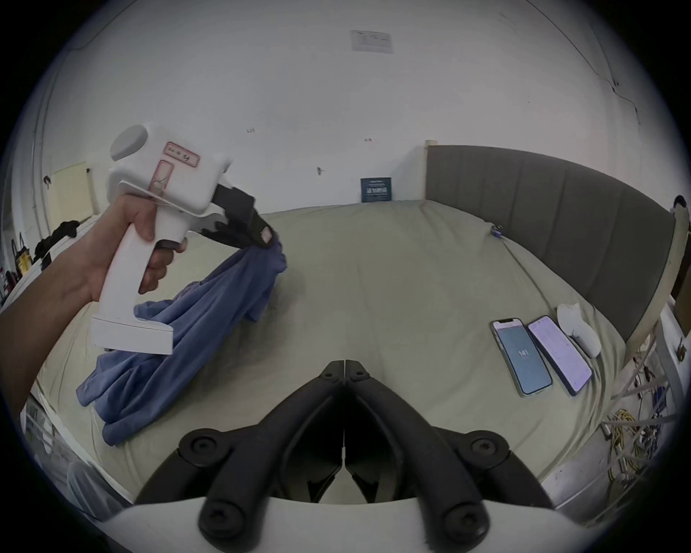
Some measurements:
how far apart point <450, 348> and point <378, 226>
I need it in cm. 49.2 cm or so.
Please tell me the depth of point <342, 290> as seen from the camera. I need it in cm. 39.8 cm, roughly.
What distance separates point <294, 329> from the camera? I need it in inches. 12.7 in from the camera.
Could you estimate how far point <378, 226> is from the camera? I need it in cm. Roughly 67.2 cm from the viewpoint.
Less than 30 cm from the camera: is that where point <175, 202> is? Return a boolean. True
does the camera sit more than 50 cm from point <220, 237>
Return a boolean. False
